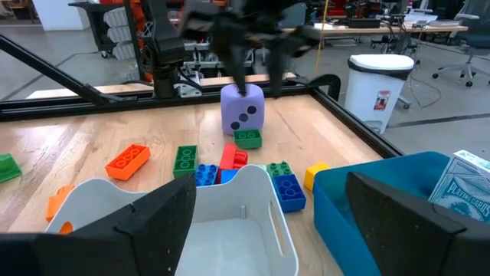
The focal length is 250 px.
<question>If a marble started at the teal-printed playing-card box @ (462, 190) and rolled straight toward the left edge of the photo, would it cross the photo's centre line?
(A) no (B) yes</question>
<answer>B</answer>
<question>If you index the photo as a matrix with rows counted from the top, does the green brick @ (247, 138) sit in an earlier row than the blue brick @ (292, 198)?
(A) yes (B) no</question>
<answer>A</answer>
